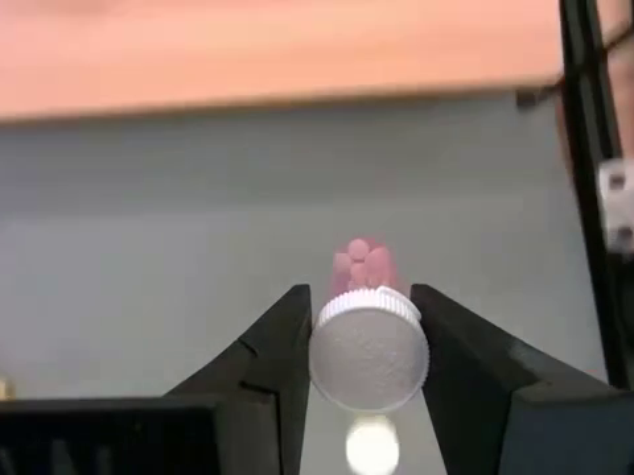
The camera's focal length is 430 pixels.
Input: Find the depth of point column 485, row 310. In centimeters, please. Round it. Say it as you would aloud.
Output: twenty-seven centimetres
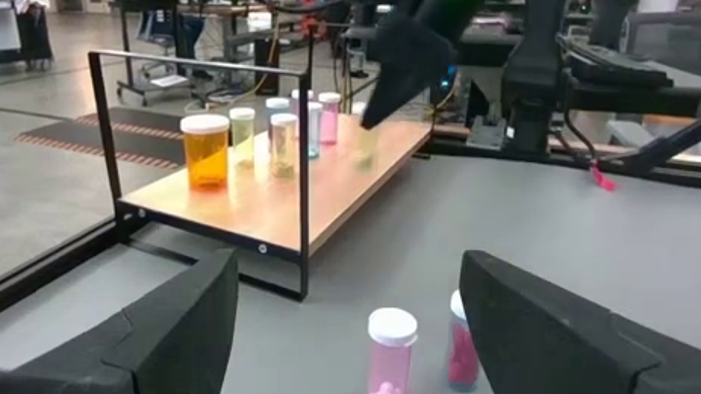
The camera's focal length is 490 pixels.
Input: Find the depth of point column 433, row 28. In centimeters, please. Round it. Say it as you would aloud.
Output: thirty-nine centimetres
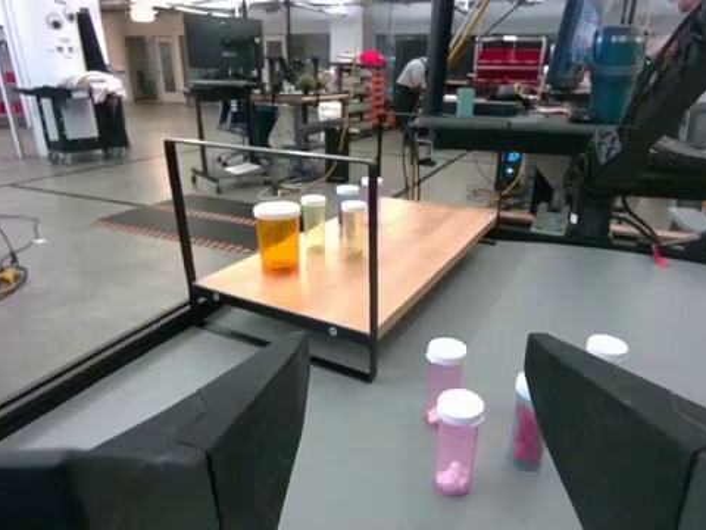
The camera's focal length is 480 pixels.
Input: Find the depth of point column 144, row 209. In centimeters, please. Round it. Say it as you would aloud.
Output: three hundred twenty-seven centimetres
